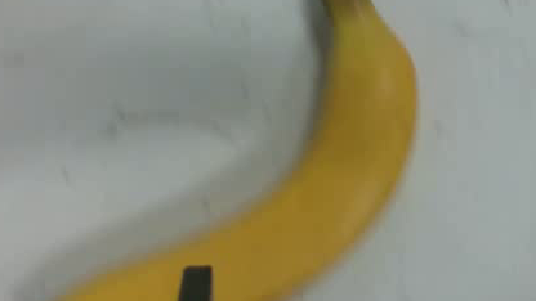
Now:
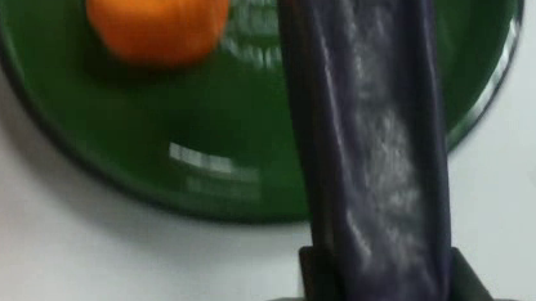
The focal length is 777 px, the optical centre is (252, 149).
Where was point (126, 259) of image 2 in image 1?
out of view
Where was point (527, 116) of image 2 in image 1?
out of view
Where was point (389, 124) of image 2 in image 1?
out of view
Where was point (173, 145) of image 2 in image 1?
out of view
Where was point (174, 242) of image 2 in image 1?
out of view
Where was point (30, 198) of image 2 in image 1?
out of view
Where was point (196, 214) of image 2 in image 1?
out of view
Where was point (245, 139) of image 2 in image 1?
out of view
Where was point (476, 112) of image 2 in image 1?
out of view
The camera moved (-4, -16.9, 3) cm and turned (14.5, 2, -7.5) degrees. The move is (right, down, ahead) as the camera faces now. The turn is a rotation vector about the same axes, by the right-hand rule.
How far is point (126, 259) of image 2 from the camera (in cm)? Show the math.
Match in image 1: out of view, so can't triangulate
Depth by eye ≈ 33.0 cm
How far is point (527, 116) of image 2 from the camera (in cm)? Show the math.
Match in image 1: out of view, so can't triangulate
Depth by eye ≈ 35.8 cm
